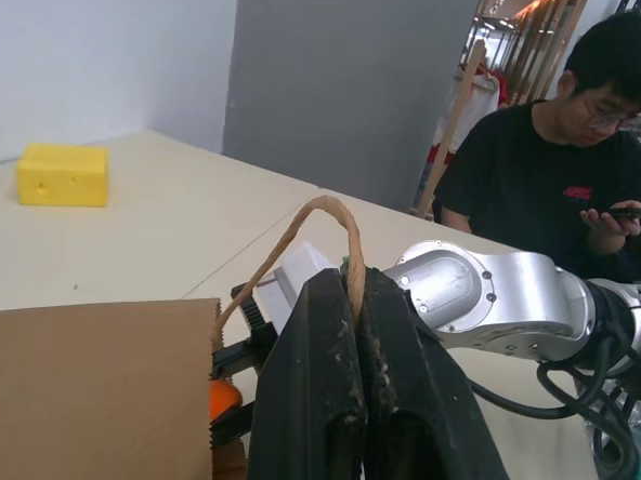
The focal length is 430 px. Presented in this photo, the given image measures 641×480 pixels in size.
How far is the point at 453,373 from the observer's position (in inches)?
2.55

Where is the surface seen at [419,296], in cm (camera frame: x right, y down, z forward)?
(5.4, 3.1, 23.3)

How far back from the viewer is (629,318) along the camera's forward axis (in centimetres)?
26.1

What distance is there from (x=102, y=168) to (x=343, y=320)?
0.530 metres

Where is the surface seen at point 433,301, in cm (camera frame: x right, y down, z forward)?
(6.1, 3.3, 23.3)

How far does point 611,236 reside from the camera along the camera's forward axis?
91.6 cm

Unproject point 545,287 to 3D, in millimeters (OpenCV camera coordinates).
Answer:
(127, 27, 243)

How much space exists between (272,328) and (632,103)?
917 mm

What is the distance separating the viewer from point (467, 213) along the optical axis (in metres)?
0.978

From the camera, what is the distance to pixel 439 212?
3.330ft

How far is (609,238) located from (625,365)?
31.21 inches

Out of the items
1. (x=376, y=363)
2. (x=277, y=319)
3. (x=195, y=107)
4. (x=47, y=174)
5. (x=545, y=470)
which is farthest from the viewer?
(x=195, y=107)

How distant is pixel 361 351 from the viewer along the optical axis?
0.068m

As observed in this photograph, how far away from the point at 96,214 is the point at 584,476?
0.557 m

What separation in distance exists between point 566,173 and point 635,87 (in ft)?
0.632

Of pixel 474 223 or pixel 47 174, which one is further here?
pixel 474 223

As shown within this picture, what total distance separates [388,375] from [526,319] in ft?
0.666

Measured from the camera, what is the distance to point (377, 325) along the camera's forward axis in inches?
2.68

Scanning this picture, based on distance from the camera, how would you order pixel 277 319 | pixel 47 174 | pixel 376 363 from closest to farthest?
pixel 376 363 → pixel 277 319 → pixel 47 174

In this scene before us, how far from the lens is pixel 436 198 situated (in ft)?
3.346

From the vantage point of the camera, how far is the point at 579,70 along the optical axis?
0.843m

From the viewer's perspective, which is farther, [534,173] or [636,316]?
[534,173]

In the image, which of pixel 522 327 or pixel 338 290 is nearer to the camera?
pixel 338 290
